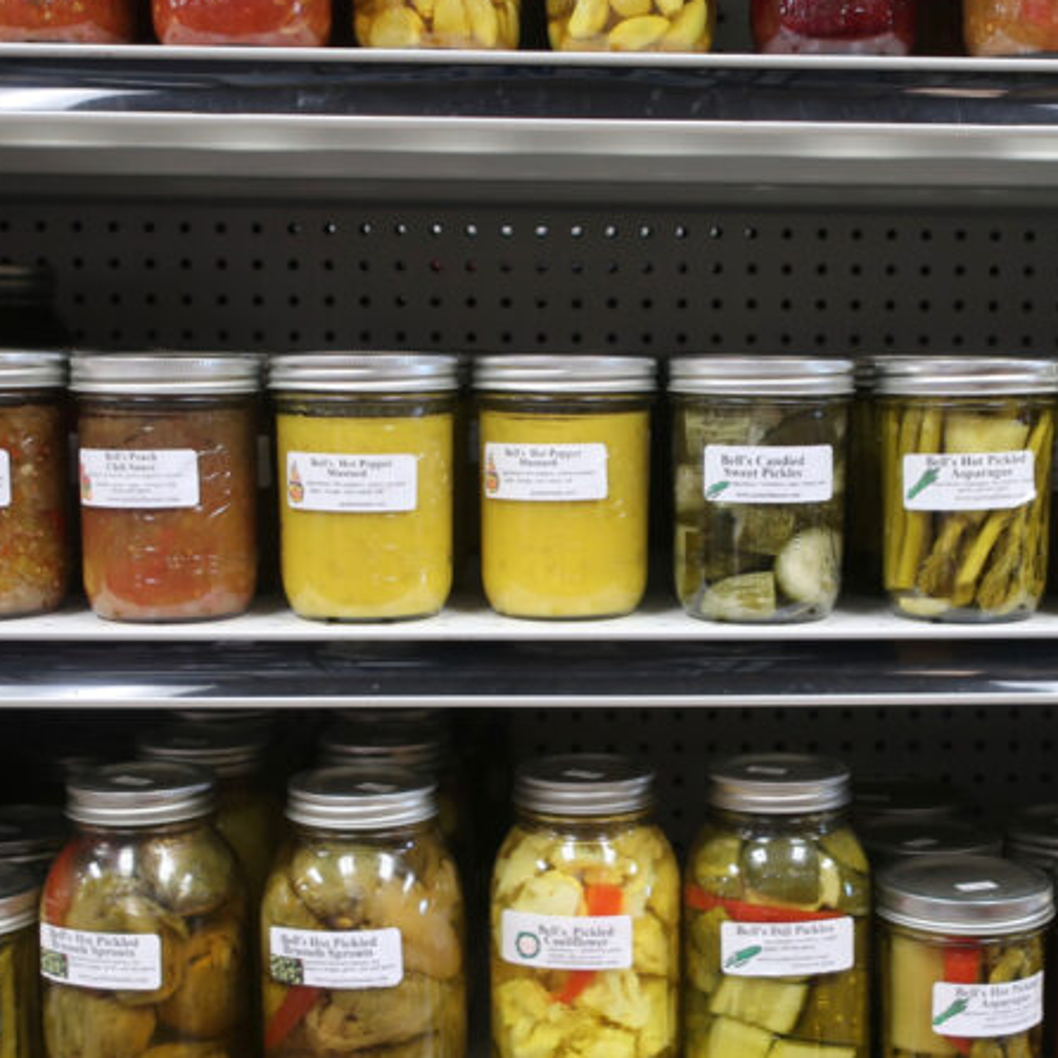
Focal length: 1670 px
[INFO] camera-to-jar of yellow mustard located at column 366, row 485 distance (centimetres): 73
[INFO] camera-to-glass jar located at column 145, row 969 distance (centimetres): 73
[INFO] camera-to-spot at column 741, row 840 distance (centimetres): 77
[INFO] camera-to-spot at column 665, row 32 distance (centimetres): 72
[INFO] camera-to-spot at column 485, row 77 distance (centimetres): 70
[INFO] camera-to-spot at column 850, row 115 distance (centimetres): 70
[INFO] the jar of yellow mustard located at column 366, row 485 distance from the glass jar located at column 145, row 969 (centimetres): 23
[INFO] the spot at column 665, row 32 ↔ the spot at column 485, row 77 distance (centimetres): 8
